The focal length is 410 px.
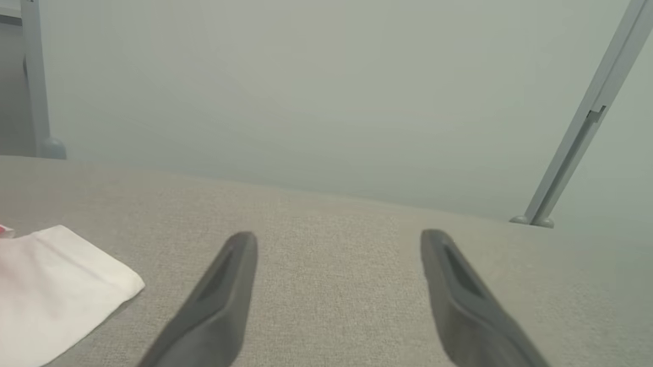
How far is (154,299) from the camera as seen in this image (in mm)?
291

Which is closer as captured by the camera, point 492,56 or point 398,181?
point 492,56

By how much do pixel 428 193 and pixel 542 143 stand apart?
9.90 inches

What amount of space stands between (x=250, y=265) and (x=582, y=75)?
873 millimetres

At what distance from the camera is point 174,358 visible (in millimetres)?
70

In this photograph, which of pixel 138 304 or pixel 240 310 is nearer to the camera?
pixel 240 310

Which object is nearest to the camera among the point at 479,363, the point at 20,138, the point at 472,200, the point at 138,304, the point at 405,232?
the point at 479,363

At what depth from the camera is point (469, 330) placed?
0.07 m

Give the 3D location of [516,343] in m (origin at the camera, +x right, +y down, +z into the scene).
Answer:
(0.032, 0.027, 0.067)

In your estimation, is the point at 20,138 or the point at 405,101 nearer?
the point at 405,101

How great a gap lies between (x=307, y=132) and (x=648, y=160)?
2.436 feet

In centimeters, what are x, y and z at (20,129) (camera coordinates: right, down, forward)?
(-100.5, -17.8, 140.3)

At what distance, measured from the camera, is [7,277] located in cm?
27.1

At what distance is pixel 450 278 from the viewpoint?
83 millimetres

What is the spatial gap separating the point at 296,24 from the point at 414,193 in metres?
0.40

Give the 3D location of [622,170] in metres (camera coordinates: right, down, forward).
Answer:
(0.650, -0.031, 0.876)

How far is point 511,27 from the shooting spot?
0.73 m

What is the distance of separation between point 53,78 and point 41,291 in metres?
0.59

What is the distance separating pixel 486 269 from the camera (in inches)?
16.22

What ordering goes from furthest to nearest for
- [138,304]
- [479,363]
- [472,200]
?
[472,200] → [138,304] → [479,363]

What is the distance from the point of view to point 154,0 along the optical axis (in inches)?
26.77

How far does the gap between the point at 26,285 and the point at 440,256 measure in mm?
288

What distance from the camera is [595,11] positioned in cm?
72.3
